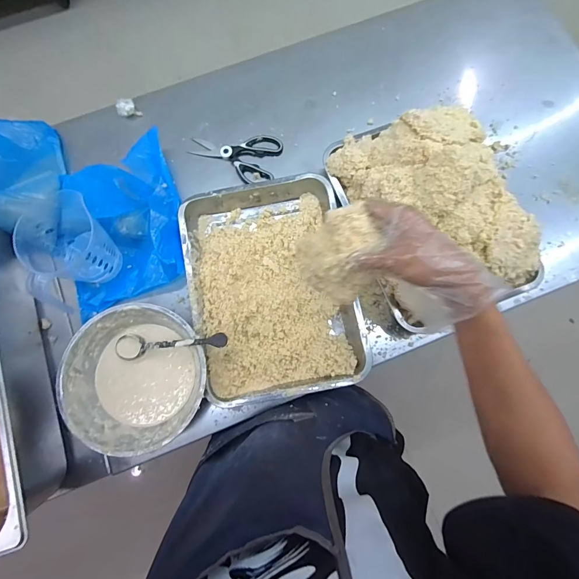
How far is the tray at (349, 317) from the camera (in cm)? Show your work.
Edges: (252, 183), (294, 397)
Real size: about 39.4 cm
Size in pixels = sqrt((294 - 252)^2 + (397 - 183)^2) = 218 px
Focal length: about 330 px
Distance from the camera = focal length * real size / size in pixels = 330 * 39.4 / 218 = 59.6 cm
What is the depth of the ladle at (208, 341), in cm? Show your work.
Edges: (114, 346), (226, 345)
Real size: about 18.9 cm
Size in pixels = sqrt((226 - 114)^2 + (346 - 345)^2) = 112 px
Distance from the camera = focal length * real size / size in pixels = 330 * 18.9 / 112 = 55.7 cm
